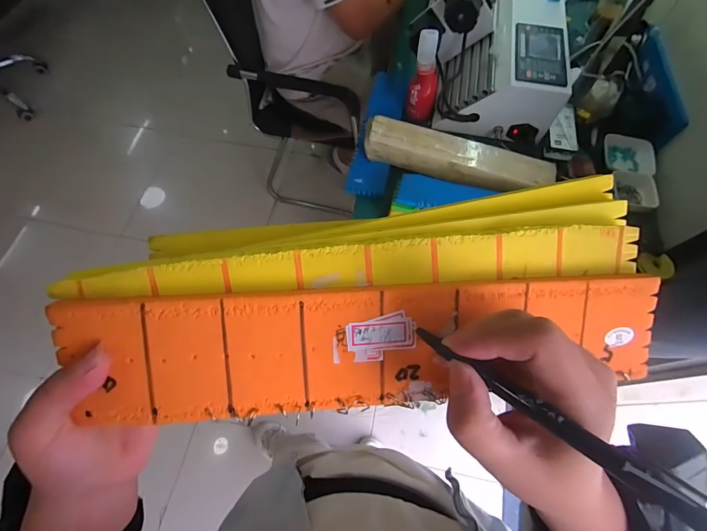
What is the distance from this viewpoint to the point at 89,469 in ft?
0.66

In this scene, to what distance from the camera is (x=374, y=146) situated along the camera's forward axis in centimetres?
69.3

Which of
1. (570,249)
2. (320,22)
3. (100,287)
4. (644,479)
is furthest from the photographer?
(320,22)

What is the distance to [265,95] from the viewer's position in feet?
3.99

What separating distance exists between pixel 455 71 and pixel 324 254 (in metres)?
0.76

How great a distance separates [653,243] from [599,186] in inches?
22.88

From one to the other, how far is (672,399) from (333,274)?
107.1 cm

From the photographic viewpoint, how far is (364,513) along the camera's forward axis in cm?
29.3

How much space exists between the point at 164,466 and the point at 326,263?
4.086 feet

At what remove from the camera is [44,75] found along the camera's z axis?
6.093ft

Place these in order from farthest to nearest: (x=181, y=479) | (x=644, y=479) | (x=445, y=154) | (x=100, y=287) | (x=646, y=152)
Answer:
(x=181, y=479) → (x=646, y=152) → (x=445, y=154) → (x=100, y=287) → (x=644, y=479)

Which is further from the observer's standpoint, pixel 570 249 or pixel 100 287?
pixel 570 249

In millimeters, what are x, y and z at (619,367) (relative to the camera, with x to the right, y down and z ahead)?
(170, 65, 222)

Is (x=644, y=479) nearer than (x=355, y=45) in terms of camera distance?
Yes

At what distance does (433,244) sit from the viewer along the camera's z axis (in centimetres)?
20.6

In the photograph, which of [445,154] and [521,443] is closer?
[521,443]

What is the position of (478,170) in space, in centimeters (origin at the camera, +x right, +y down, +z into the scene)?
(24.2, -18.4, 67.1)

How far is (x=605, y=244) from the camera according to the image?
222 millimetres

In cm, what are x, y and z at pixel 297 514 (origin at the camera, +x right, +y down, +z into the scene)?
(-4.5, 20.0, 27.9)

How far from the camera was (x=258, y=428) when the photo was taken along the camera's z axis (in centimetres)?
117.5

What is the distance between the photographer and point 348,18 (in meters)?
0.87

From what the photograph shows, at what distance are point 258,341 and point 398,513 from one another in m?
0.22

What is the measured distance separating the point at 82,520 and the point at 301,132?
1.14m
